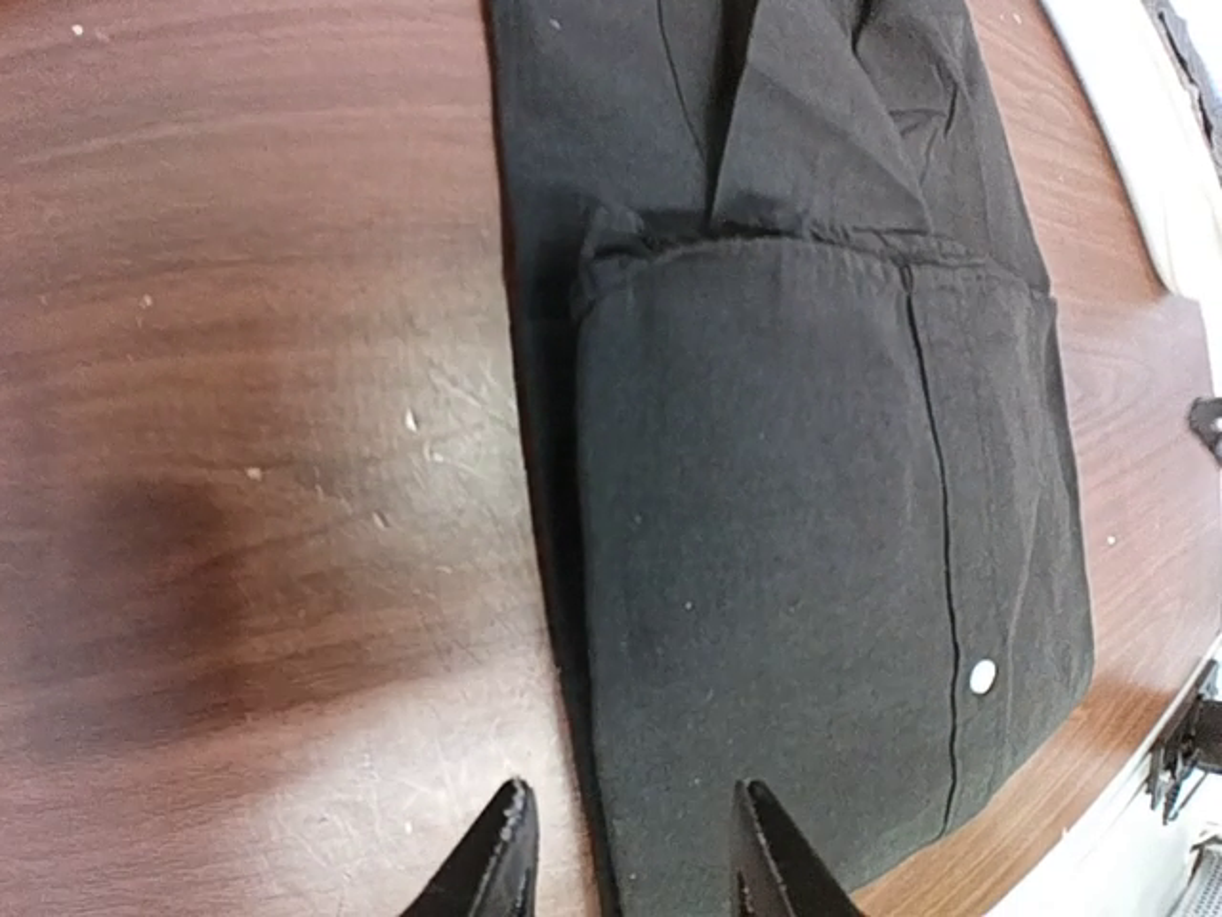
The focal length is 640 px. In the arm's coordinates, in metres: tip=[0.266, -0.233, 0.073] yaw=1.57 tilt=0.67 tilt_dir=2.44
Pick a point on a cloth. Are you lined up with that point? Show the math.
Cloth: pixel (804, 486)
Where the gripper would land if lowered straight down: (514, 705)
Error right in the picture ~ 0.070 m
Error up in the picture ~ 0.056 m
Picture right, in the arm's axes = (cos(yaw), sin(yaw)) = (cos(1.57), sin(1.57)) = (0.001, 1.000)
Picture up, in the arm's axes = (-sin(yaw), cos(yaw)) = (-1.000, 0.001)
Move = error right * picture right + error up * picture up = 0.070 * (0.001, 1.000) + 0.056 * (-1.000, 0.001) = (-0.056, 0.070) m
Goal = tip + move = (0.266, -0.233) + (-0.056, 0.070) = (0.210, -0.163) m
Distance to move = sqrt((-0.056)**2 + 0.070**2) = 0.090 m
Lined up (within 0.02 m)? 0.090 >= 0.02, so no
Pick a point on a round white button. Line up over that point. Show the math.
Round white button: pixel (982, 677)
Where the gripper would land if lowered straight down: (514, 705)
Error right in the picture ~ 0.155 m
Error up in the picture ~ -0.009 m (as if seen from straight overhead; perspective puts the point's pixel above the landing spot)
Picture right, in the arm's axes = (cos(yaw), sin(yaw)) = (cos(1.57), sin(1.57)) = (0.001, 1.000)
Picture up, in the arm's axes = (-sin(yaw), cos(yaw)) = (-1.000, 0.001)
Move = error right * picture right + error up * picture up = 0.155 * (0.001, 1.000) + (-0.009) * (-1.000, 0.001) = (0.009, 0.155) m
Goal = tip + move = (0.266, -0.233) + (0.009, 0.155) = (0.275, -0.078) m
Distance to move = sqrt(0.009**2 + 0.155**2) = 0.155 m
Lined up already (within 0.02 m)? 0.155 >= 0.02, so no
